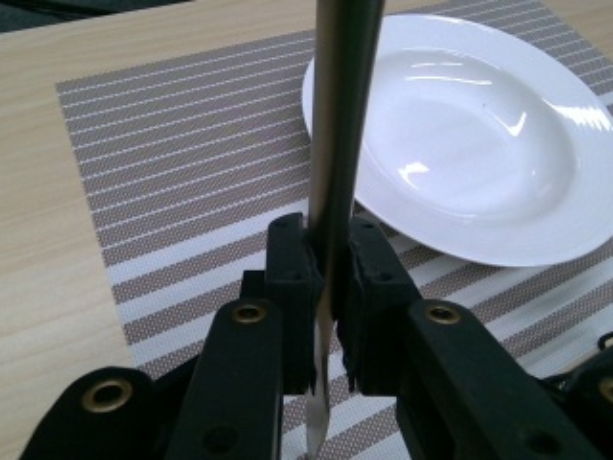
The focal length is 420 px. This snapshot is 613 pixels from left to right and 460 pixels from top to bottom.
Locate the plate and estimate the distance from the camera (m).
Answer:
(495,135), 0.304 m

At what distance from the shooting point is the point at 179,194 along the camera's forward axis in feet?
0.81

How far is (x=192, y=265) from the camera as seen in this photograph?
22.6 cm

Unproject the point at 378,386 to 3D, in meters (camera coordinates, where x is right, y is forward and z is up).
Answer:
(0.014, 0.084, -0.031)

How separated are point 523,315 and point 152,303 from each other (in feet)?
0.68

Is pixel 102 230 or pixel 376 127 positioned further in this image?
pixel 376 127

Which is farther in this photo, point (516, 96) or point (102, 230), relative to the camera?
point (516, 96)

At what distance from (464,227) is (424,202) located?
3.3 centimetres

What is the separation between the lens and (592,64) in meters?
0.38

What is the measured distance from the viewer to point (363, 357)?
0.08 metres

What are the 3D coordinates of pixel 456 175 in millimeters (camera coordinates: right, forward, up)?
(99, 278, 36)

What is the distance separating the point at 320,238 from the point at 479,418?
47 millimetres

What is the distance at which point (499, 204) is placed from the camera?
26.9cm

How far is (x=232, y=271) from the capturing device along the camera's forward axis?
22.8 cm

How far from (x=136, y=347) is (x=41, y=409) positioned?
0.05 meters

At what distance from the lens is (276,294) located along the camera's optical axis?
7.8 cm

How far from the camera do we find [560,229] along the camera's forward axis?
0.784 feet

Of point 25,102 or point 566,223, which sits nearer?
point 566,223
